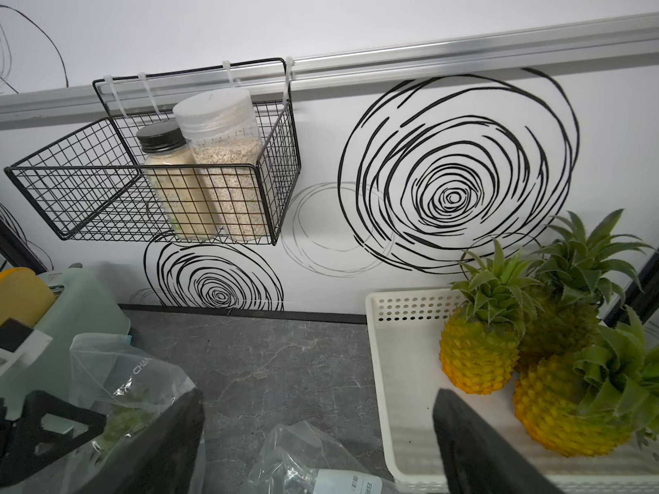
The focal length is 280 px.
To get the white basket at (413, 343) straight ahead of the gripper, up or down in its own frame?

Down.

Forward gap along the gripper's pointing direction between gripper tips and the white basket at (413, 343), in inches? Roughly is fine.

12 inches.

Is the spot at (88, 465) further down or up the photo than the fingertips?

Down.

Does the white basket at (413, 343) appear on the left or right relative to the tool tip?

Right.

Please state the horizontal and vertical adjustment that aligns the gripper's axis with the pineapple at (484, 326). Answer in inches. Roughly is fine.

9 inches right, then 6 inches down.

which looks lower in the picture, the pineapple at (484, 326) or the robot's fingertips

The robot's fingertips.

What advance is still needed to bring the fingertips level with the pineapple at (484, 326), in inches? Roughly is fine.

9 inches.

